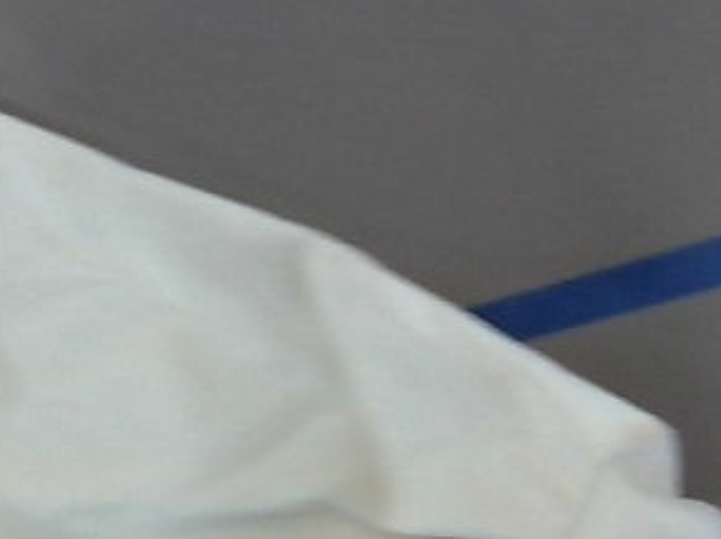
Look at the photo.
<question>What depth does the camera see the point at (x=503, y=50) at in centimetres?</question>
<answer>23</answer>
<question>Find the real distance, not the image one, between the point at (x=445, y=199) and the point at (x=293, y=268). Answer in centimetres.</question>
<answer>4</answer>
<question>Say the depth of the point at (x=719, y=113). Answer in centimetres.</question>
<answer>22</answer>
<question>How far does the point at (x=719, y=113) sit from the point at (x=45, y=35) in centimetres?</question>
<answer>15</answer>
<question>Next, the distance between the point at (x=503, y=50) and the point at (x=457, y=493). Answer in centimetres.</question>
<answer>9</answer>
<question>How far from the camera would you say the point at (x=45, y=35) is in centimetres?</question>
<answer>25</answer>
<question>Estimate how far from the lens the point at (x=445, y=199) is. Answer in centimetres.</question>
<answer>24</answer>
